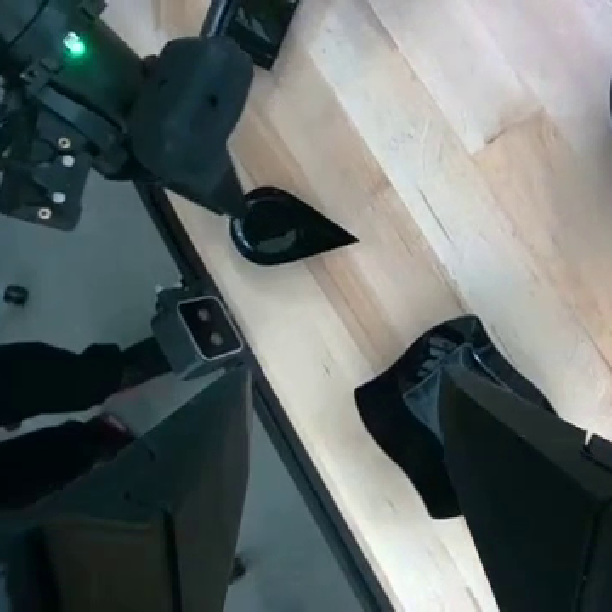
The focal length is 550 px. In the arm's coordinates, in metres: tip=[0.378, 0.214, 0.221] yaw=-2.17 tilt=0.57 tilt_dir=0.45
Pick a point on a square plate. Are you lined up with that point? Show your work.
Square plate: at (419, 408)
Where the gripper would land: (520, 305)
Gap right in the image ≈ -0.047 m
Gap up in the image ≈ -0.057 m
Image right, in the arm's axes = (cos(yaw), sin(yaw)) = (cos(-2.17), sin(-2.17)) = (-0.564, -0.826)
Image up, in the arm's axes = (-sin(yaw), cos(yaw)) = (0.826, -0.564)
Move = gap right * image right + gap up * image up = -0.047 * (-0.564, -0.826) + (-0.057) * (0.826, -0.564) = (-0.021, 0.071) m
New position = tip + move = (0.378, 0.214) + (-0.021, 0.071) = (0.357, 0.285) m
Distance to move = sqrt((-0.021)^2 + 0.071^2) = 0.074 m
Lined up (within 0.02 m)? 0.074 >= 0.02, so no
